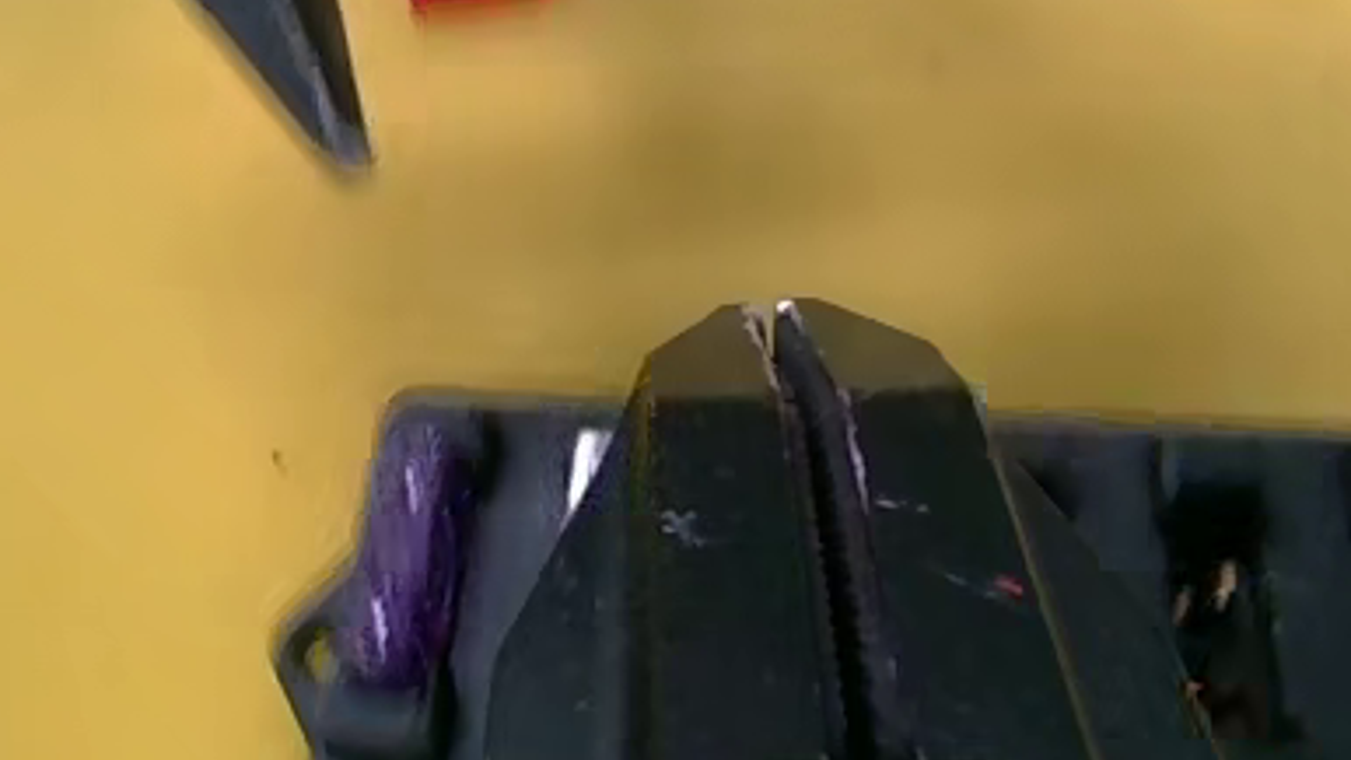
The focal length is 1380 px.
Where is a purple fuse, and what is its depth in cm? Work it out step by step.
Pixel: (397, 621)
Opposite edges: (384, 689), (437, 424)
Apparent size = √((437 - 384)² + (689 - 424)²) = 270 px
Physical size ≈ 2.2 cm
Depth = focal length · physical size / apparent size = 1380 · 2.2 / 270 = 11.2 cm
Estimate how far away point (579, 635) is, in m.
0.07
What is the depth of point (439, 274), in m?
0.15
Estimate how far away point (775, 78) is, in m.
0.17
